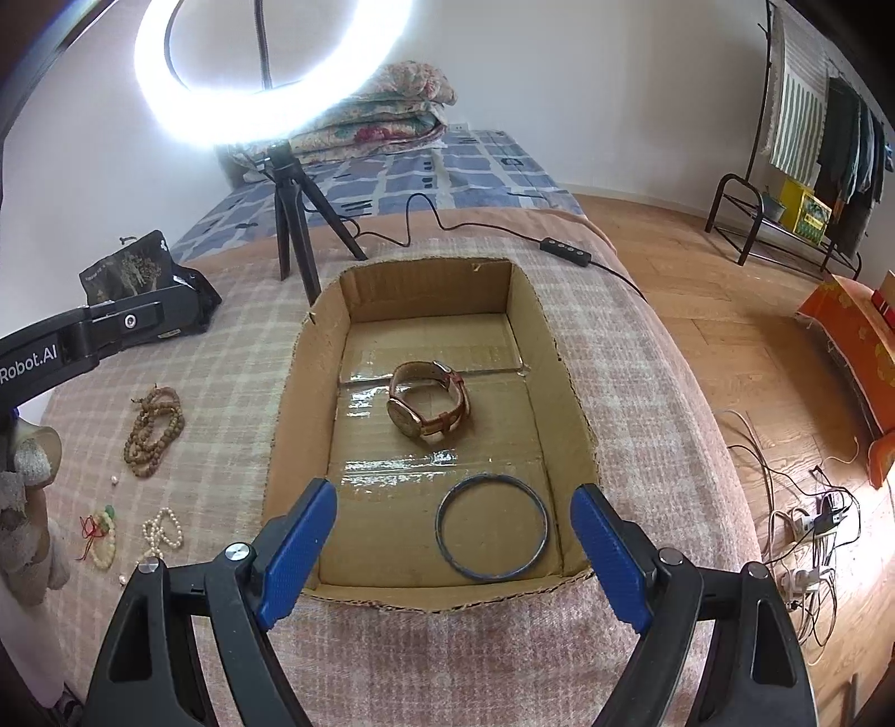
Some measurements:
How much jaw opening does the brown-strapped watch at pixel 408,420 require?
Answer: Width-wise, the brown-strapped watch at pixel 408,420 comes in at 57 mm.
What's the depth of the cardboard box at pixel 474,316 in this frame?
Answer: Seen from the camera, the cardboard box at pixel 474,316 lies at a depth of 326 mm.
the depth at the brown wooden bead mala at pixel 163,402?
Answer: The brown wooden bead mala at pixel 163,402 sits 272 mm from the camera.
